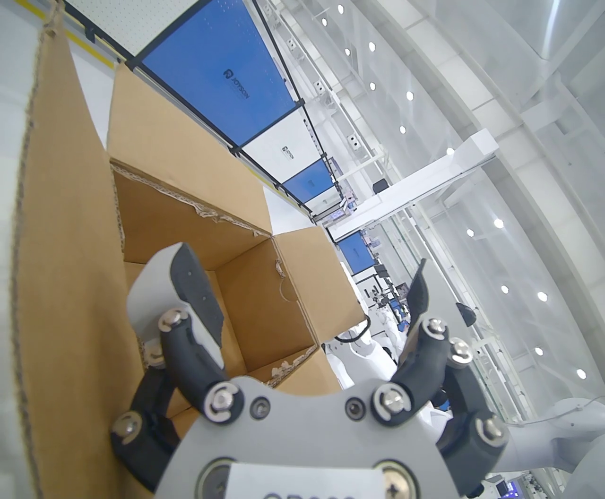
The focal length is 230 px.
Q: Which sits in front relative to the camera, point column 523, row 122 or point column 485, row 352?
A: point column 523, row 122
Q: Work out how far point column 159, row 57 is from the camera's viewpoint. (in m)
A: approximately 1.72 meters
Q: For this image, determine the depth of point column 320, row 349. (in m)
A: approximately 0.39 meters
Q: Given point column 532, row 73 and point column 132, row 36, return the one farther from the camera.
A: point column 532, row 73
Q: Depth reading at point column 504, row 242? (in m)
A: approximately 5.05 meters
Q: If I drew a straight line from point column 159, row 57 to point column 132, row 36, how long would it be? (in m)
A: approximately 0.23 meters
